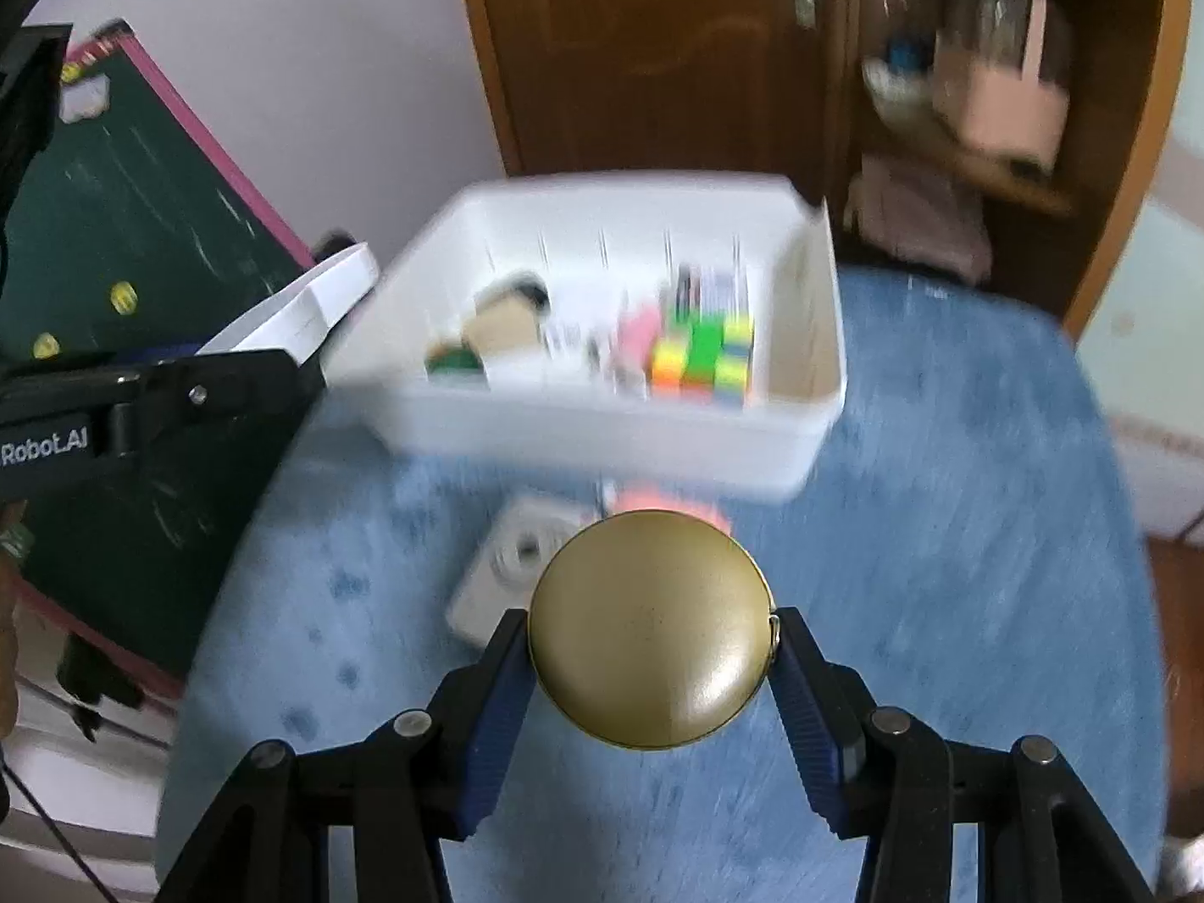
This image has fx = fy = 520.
Prompt: How much is the width of the round gold compact at 647,618?
Options: 5.3 cm | 11.4 cm | 24.3 cm | 2.5 cm
Response: 5.3 cm

Prompt: From the camera's point of view, is the round gold compact at 647,618 or the white bin at 629,228 farther away?
Options: the round gold compact | the white bin
Response: the white bin

Prompt: What's the as-the-crow-flies distance from the round gold compact at 647,618 to the white bin at 629,228?
Options: 67.8 cm | 22.4 cm | 12.9 cm | 39.0 cm
Response: 39.0 cm

